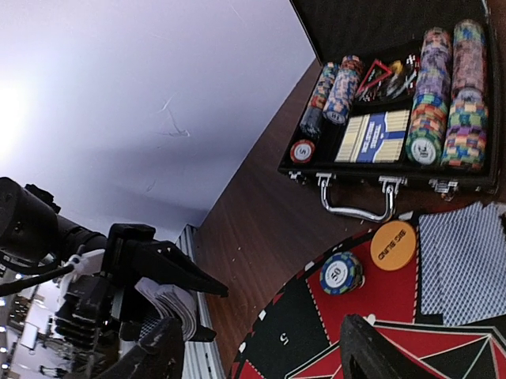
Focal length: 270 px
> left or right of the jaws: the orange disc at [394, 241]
I'm going with right.
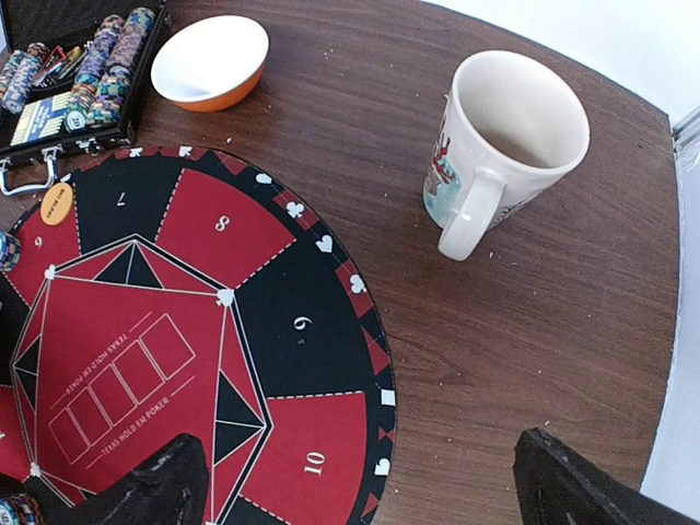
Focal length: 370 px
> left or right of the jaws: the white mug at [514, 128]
I'm going with right.
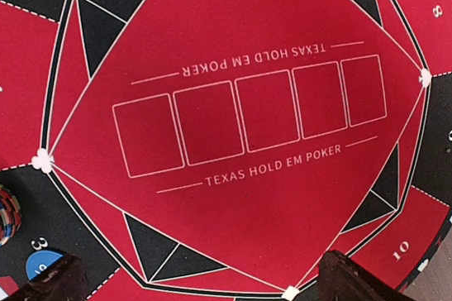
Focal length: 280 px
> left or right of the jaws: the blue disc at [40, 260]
I'm going with left.
